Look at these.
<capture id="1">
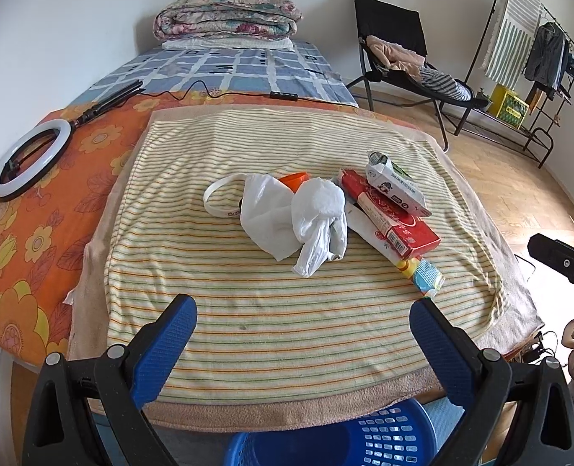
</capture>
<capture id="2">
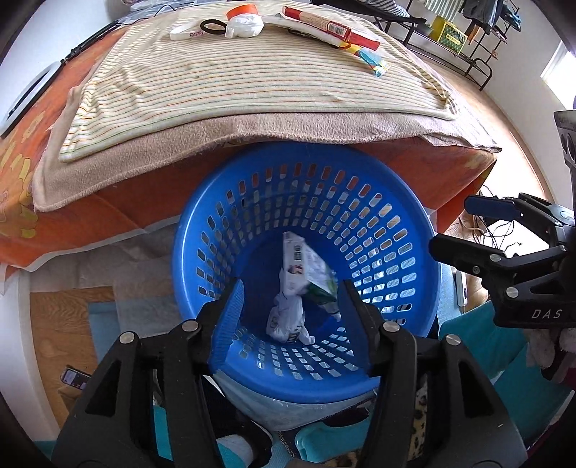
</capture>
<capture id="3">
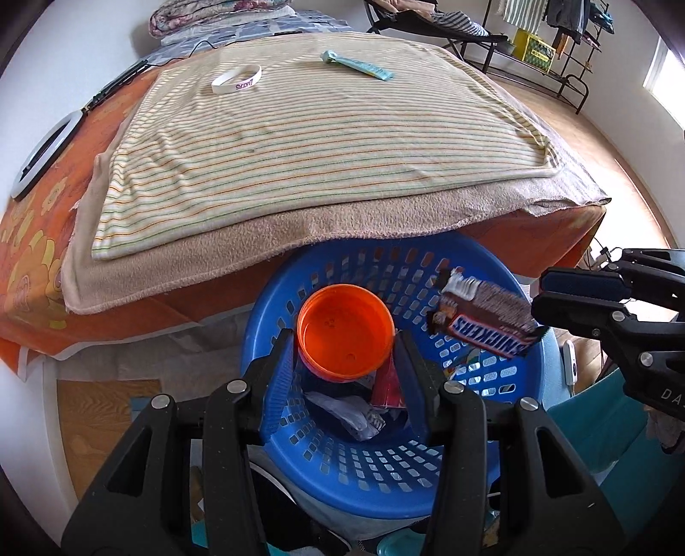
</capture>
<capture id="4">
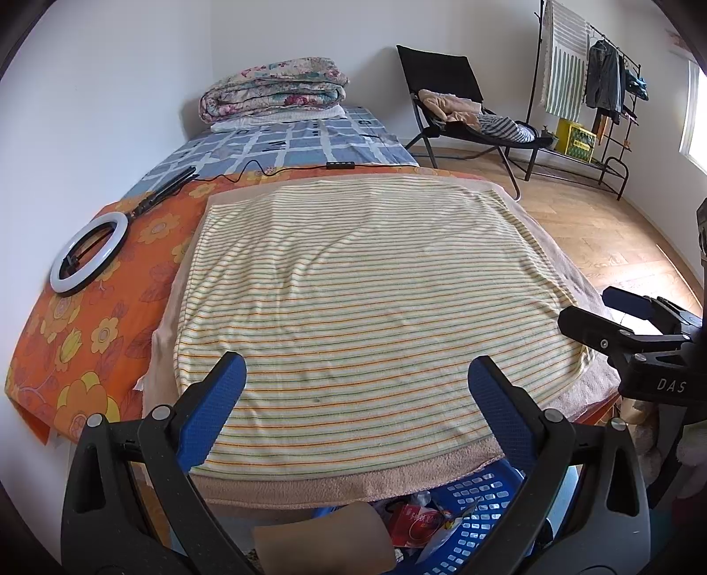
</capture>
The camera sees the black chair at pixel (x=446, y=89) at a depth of 50 in.
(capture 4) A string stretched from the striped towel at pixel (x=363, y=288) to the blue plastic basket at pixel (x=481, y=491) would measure 13 in.
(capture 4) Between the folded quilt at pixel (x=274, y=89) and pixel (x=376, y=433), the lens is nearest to pixel (x=376, y=433).
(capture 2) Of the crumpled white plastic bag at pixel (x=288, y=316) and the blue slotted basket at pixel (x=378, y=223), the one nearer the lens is the blue slotted basket.
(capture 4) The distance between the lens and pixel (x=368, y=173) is 21 in.
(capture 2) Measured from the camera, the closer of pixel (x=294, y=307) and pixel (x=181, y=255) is pixel (x=181, y=255).
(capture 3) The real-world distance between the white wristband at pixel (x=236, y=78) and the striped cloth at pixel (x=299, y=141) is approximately 7 in.
